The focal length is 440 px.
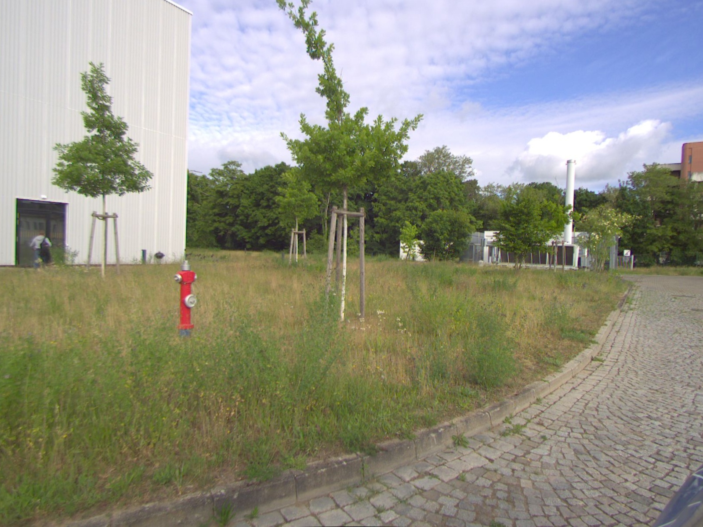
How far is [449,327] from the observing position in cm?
735

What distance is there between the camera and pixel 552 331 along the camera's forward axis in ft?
25.3

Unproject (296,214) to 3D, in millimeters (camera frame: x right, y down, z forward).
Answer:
(-2462, -2151, 19794)

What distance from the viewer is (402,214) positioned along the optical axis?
60765 millimetres

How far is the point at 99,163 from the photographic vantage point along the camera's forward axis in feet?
41.0

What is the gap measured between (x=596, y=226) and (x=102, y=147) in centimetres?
2425

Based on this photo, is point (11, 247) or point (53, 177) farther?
point (11, 247)

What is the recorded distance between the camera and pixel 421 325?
7.37 m

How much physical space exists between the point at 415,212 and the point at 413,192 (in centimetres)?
561

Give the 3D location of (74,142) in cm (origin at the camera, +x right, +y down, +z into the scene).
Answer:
(-846, -354, 1336)

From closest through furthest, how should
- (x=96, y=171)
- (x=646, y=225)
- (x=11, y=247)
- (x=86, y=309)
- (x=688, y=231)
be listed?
1. (x=86, y=309)
2. (x=96, y=171)
3. (x=11, y=247)
4. (x=688, y=231)
5. (x=646, y=225)

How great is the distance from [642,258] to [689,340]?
2455 inches

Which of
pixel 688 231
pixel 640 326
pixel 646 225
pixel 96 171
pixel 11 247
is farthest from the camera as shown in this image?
pixel 646 225

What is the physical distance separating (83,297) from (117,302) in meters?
0.64

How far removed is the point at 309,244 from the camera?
71.9m

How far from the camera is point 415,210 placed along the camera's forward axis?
59333 mm

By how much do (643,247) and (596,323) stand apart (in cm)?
6344

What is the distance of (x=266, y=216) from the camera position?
247 ft

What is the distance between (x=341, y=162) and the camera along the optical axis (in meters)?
7.86

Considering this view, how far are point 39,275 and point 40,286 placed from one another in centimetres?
129

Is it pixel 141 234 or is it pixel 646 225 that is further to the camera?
pixel 646 225

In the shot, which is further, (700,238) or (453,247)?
(700,238)

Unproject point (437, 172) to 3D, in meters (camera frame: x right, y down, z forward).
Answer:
(12.42, -12.61, 62.49)
